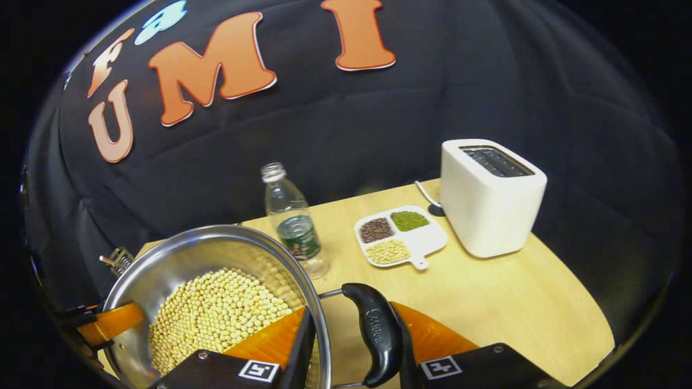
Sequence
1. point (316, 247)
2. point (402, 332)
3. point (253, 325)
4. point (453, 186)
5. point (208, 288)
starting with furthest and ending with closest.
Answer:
point (453, 186)
point (316, 247)
point (208, 288)
point (253, 325)
point (402, 332)

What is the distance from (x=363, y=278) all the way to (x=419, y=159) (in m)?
0.433

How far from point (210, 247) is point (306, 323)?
160 millimetres

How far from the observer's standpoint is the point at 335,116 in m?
0.525

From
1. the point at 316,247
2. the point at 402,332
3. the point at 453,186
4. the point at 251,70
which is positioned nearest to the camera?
the point at 402,332

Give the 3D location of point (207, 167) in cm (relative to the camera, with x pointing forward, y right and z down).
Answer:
(51.2, -37.1, -8.9)

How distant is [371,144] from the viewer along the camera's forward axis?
1.890 feet

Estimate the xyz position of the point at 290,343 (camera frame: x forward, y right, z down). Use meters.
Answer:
(0.081, -0.027, 0.080)

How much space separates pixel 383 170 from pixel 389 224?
23.8cm

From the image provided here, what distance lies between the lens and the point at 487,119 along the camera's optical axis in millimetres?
567

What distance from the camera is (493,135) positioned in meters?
0.594

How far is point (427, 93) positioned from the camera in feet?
1.718

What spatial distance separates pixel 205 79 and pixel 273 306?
56.8 cm

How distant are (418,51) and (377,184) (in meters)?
0.454

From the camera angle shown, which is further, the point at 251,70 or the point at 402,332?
the point at 251,70

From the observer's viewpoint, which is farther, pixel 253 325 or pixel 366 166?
pixel 366 166

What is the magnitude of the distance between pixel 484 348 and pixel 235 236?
0.211 meters

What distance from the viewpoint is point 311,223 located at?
12.29 inches

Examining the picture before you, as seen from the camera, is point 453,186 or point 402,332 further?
point 453,186

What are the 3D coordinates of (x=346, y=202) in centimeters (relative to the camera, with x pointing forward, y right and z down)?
(55.5, 0.0, 2.4)

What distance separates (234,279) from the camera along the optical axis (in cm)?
19.9

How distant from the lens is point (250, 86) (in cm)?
44.0

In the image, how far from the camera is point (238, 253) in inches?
7.75
